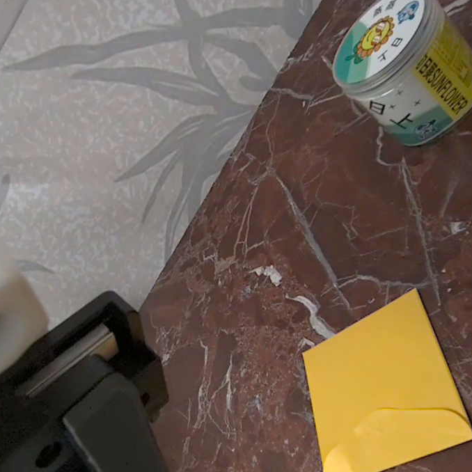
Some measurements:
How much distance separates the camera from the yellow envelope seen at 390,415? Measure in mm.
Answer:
330 mm
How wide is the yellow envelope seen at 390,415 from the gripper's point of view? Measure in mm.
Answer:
105 mm
